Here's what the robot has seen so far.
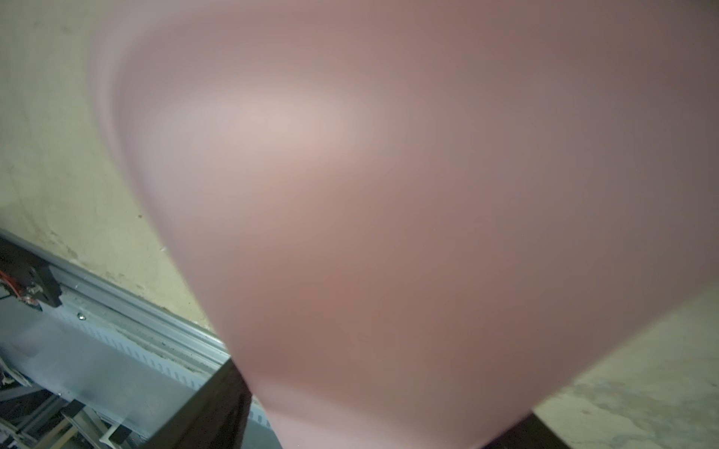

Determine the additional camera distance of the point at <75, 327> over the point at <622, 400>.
approx. 7.2 inches

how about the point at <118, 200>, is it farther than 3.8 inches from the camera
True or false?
true

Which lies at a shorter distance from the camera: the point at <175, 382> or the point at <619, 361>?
the point at <619, 361>

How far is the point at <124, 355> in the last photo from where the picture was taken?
approx. 12.4 inches

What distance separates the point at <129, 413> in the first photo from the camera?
approx. 18.2 inches

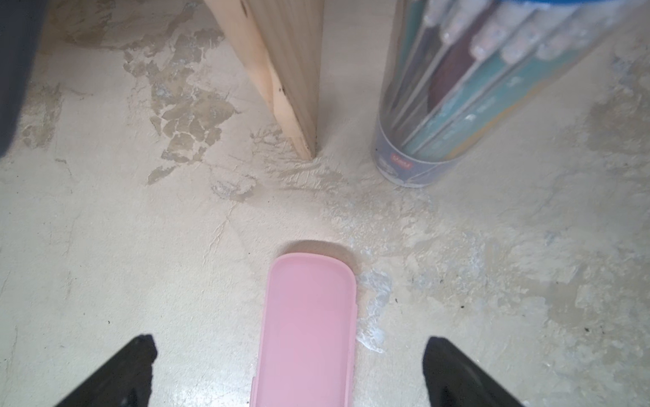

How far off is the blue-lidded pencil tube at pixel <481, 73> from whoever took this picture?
approx. 3.8 inches

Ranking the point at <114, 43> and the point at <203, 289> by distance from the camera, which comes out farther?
the point at <114, 43>

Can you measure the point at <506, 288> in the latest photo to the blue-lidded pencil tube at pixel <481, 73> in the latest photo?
approx. 7.8 inches

